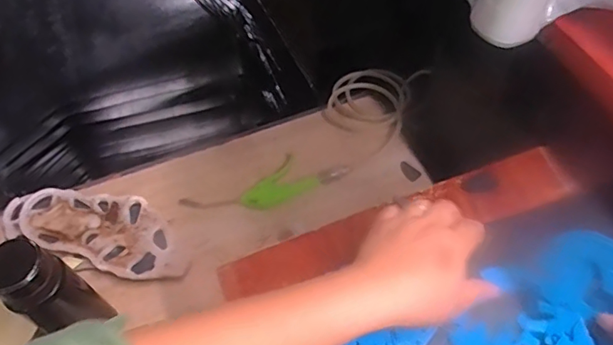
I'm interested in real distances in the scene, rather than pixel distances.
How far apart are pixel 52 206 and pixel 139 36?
441mm

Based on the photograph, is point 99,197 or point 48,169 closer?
point 99,197

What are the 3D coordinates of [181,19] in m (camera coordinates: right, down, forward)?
(-0.275, -0.337, 1.098)

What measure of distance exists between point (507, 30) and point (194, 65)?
86.2 centimetres

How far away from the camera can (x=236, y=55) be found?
1.064 metres

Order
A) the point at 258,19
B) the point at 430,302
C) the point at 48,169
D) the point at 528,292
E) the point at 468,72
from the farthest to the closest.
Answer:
1. the point at 258,19
2. the point at 48,169
3. the point at 468,72
4. the point at 528,292
5. the point at 430,302

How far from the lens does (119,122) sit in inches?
40.07

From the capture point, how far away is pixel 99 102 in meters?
0.994

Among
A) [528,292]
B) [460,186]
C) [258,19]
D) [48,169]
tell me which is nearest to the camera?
[528,292]

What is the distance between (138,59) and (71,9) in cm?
20.2

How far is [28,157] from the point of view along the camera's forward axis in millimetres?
1034

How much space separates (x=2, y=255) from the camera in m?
0.545

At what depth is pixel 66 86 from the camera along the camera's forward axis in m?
0.988

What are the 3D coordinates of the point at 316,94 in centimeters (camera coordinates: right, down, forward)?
(2.6, -20.4, 130.7)

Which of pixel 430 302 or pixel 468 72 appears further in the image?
pixel 468 72

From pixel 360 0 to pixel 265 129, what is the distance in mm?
422

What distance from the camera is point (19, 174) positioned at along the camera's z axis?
105.3cm

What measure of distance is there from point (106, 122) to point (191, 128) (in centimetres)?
17.0

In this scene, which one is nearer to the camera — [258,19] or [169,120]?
[169,120]

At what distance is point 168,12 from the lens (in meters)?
1.101

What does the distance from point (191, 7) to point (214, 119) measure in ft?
0.818

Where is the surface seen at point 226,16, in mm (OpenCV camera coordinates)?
(-167, -328, 1047)

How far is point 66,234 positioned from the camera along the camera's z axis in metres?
0.765
